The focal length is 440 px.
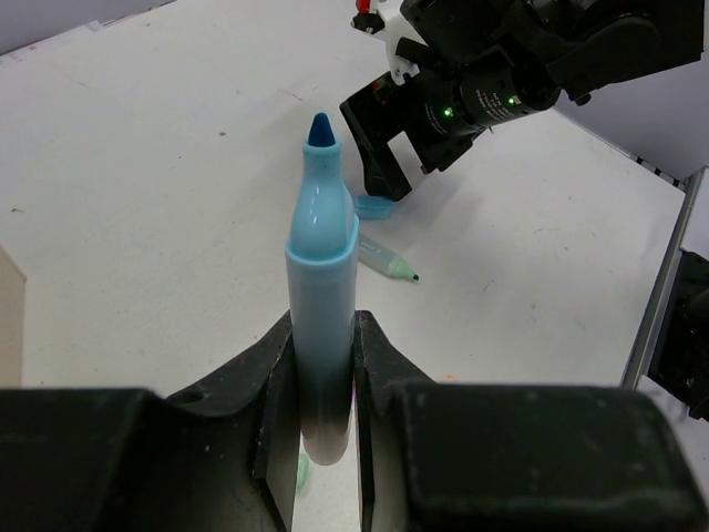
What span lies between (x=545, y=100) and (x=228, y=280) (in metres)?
0.289

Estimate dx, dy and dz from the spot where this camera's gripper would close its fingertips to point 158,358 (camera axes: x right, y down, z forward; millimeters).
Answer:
(-143, 53, 194)

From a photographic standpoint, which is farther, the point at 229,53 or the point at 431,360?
the point at 229,53

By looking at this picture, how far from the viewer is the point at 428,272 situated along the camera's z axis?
0.438m

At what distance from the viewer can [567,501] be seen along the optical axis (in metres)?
0.029

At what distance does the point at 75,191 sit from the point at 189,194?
10.2 centimetres

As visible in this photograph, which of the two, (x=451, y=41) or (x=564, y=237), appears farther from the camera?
(x=564, y=237)

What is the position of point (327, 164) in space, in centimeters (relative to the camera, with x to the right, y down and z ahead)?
(-0.3, -2.0, 8.1)

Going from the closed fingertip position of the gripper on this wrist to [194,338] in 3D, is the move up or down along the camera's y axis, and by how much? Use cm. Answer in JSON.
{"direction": "down", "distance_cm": 4.0}

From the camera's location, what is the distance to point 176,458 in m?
0.049

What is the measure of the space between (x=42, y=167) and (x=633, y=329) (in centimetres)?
61.3

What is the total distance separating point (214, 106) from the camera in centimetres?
49.3

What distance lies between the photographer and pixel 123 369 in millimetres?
333

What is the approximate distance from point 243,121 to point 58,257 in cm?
23.8

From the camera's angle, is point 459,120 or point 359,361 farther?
point 459,120

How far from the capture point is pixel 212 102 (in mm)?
495

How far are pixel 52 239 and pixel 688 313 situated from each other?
2.070 ft

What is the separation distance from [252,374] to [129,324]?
30.7 centimetres

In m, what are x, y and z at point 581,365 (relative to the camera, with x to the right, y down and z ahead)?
(0.228, 0.092, 0.419)

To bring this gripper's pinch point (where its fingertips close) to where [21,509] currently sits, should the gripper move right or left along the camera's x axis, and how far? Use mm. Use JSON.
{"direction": "left", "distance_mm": 17}

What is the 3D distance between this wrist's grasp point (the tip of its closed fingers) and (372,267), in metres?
0.279

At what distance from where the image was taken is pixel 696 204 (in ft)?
1.891

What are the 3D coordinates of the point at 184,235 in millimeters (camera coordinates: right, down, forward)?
(-150, -32, 403)

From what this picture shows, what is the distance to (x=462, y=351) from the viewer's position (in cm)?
40.1

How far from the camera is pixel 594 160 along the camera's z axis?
58.8 cm

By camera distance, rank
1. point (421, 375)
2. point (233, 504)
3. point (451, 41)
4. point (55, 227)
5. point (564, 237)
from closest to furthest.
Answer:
point (233, 504)
point (421, 375)
point (451, 41)
point (55, 227)
point (564, 237)

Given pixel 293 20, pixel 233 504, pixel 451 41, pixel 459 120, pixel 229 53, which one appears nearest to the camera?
pixel 233 504
